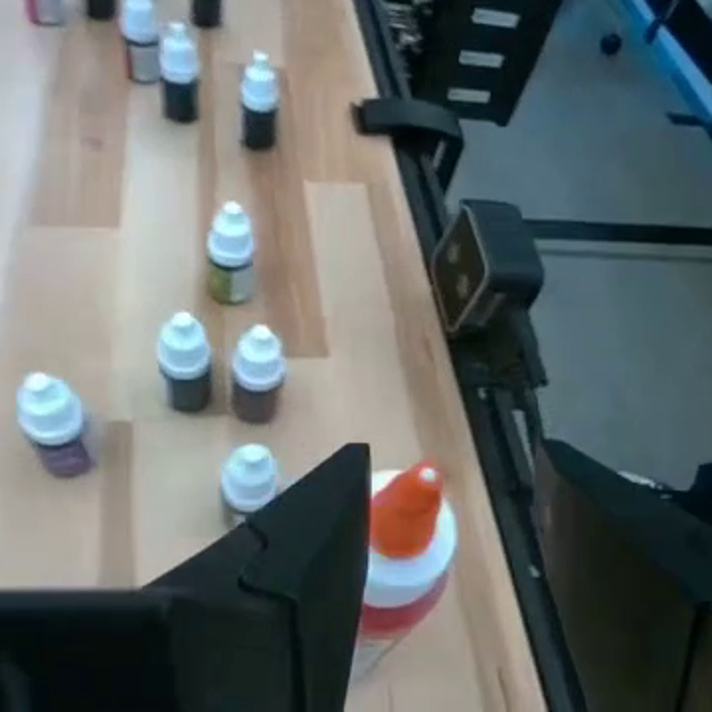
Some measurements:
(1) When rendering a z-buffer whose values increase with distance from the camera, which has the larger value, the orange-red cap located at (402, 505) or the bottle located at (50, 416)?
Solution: the bottle
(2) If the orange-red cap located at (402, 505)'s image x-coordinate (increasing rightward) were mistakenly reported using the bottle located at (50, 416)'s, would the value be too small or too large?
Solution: too small
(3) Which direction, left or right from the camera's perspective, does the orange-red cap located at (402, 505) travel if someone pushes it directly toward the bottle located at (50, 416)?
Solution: left
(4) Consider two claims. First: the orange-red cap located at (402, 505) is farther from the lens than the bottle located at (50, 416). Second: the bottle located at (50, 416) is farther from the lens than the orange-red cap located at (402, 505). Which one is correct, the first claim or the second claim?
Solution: the second claim
